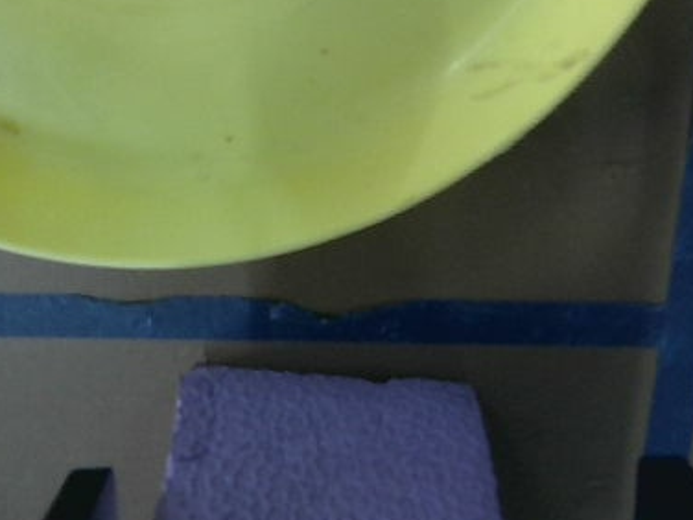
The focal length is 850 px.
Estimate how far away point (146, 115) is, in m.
0.153
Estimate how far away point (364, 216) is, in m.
0.141
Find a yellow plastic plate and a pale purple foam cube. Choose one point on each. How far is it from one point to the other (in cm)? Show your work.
Yellow plastic plate: at (323, 93), depth ≈ 15.1 cm
Pale purple foam cube: at (330, 487), depth ≈ 14.3 cm
Offset across the image ≈ 6.7 cm
Depth offset = 15.1 - 14.3 = 0.8 cm
Distance = √(offset across the image² + depth offset²) = √(6.7² + 0.8²) = 6.7 cm
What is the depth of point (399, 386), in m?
0.169
